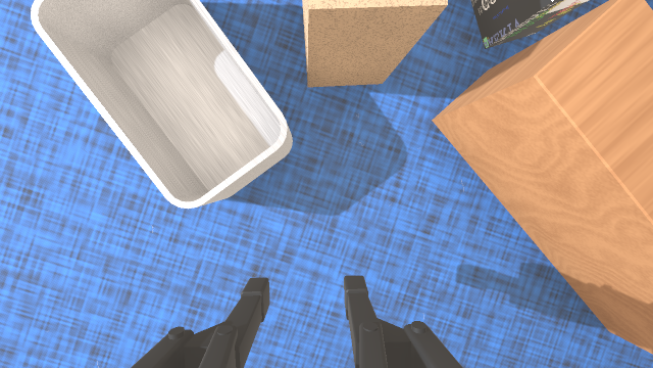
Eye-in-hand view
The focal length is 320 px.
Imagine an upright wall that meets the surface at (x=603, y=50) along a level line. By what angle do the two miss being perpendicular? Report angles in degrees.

0

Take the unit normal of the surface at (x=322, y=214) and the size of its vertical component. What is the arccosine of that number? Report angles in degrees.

0

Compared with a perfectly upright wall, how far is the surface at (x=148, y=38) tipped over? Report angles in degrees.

90

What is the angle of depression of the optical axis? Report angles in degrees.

86

